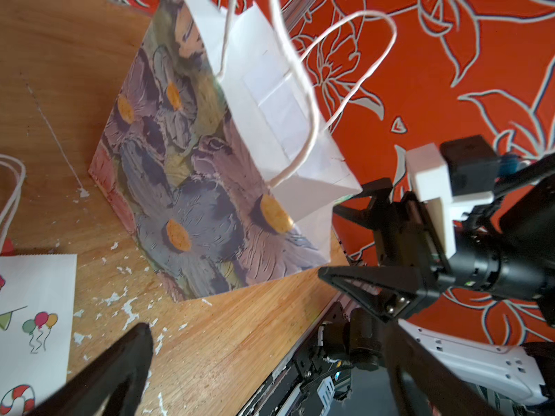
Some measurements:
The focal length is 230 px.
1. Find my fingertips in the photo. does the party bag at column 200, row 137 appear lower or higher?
Higher
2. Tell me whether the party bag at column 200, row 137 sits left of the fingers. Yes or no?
Yes
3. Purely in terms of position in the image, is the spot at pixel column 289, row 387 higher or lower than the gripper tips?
Lower
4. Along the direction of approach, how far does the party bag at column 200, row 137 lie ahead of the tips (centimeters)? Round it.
11 cm
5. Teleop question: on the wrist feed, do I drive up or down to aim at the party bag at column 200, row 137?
Up
